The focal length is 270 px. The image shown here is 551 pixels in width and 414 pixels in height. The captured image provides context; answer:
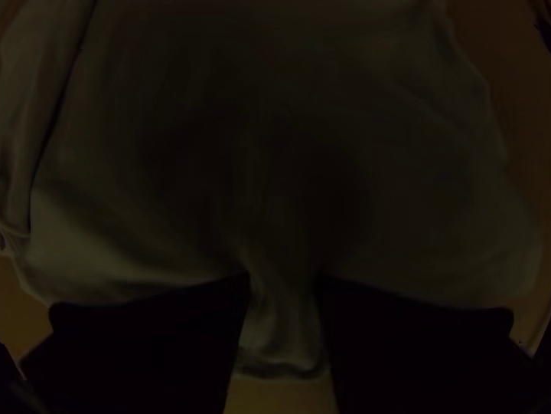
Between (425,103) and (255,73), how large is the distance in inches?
3.43

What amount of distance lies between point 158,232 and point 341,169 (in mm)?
86

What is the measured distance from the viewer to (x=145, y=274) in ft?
0.354

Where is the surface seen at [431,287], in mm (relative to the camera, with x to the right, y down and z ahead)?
(76, 39, 109)

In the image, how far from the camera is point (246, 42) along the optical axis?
12.1 cm

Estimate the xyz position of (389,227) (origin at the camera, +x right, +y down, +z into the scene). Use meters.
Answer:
(0.052, 0.009, 0.112)

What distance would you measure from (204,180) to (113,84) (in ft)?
0.322

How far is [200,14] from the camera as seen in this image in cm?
12.4

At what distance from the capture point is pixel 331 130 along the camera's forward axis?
116 millimetres

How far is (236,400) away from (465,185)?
0.547 feet

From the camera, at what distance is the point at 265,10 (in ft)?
0.394

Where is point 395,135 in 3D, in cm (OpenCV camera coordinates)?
(5.6, -3.4, 11.3)

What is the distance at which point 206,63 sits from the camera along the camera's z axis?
4.77 inches

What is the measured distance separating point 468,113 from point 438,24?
2.49 inches

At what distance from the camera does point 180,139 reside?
0.356 ft

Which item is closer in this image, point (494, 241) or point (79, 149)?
point (494, 241)

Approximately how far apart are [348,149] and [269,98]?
0.141 ft

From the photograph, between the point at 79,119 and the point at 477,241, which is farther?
the point at 79,119

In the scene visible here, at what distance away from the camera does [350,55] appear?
116 mm

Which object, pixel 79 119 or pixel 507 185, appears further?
pixel 79 119

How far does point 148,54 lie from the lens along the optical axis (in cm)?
12.6
